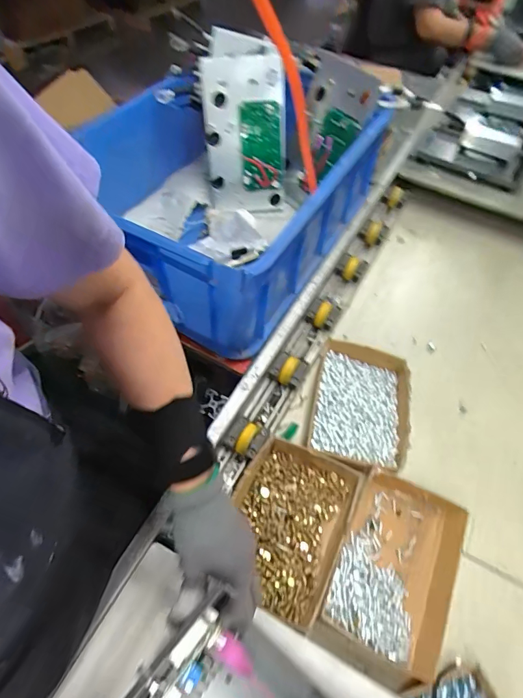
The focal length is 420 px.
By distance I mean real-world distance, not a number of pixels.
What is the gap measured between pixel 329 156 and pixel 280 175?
10.5cm

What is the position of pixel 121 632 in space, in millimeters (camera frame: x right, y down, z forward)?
(-153, 311, 458)

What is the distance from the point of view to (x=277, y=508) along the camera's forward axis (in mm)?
606

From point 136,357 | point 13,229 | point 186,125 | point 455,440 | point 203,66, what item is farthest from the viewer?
point 186,125

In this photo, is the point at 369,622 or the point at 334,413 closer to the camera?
the point at 369,622

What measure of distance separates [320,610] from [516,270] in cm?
82.2

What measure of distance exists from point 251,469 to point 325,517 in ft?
0.42

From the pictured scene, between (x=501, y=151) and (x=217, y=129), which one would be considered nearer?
(x=217, y=129)

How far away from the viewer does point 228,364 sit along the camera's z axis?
676 millimetres

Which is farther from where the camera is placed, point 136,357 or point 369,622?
point 369,622

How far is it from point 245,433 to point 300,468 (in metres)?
0.10

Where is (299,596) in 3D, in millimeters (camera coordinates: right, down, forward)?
(48, 319, 537)

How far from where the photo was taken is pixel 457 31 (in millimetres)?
1508

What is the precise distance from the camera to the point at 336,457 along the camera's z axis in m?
0.62

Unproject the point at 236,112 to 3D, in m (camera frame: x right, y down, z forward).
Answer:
(-0.049, -0.459, 0.809)

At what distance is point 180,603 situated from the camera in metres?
0.38

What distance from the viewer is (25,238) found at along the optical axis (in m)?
0.23

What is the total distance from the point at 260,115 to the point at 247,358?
0.49 meters

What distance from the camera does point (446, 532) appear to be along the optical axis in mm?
581

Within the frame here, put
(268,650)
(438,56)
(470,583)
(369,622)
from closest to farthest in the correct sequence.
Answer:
(268,650)
(369,622)
(470,583)
(438,56)

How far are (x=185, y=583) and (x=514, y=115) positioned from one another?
141.4 cm

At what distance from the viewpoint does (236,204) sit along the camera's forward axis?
2.939 feet

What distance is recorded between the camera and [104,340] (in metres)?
0.35
